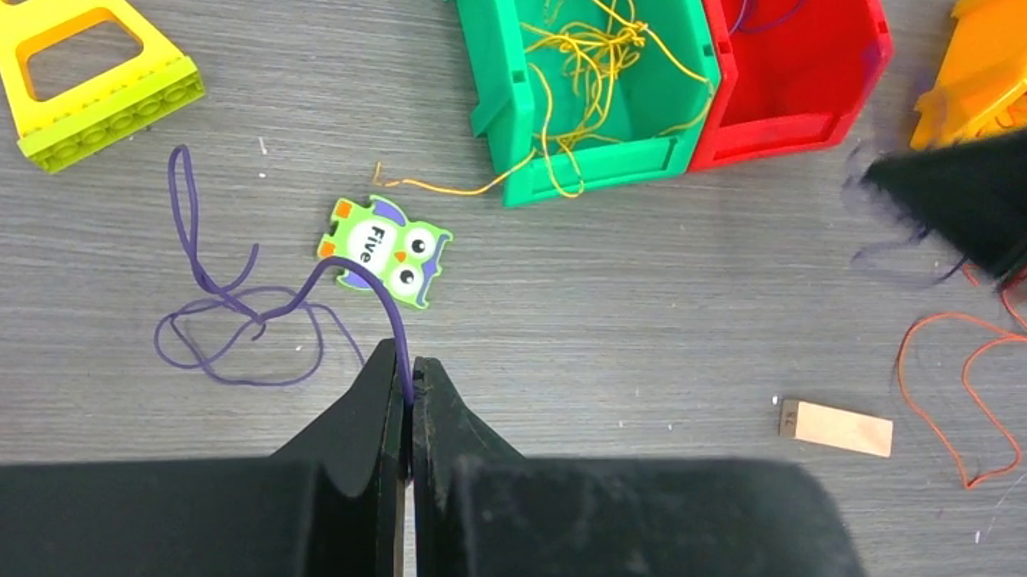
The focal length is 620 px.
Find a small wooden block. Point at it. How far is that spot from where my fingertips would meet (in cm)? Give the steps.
Where the fingertips would meet: at (409, 365), depth ≈ 14.9 cm
Small wooden block: at (822, 424), depth ≈ 40.3 cm
Ahead = object depth - fingertip depth = 40.3 - 14.9 = 25.4 cm
Right of the fingertips ≈ 26.5 cm
Down from the fingertips ≈ 7.1 cm
Distance = √(ahead² + right² + down²) = √(25.4² + 26.5² + 7.1²) = 37.4 cm
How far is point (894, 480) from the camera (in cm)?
42.6
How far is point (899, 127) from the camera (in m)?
0.458
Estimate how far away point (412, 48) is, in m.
0.386
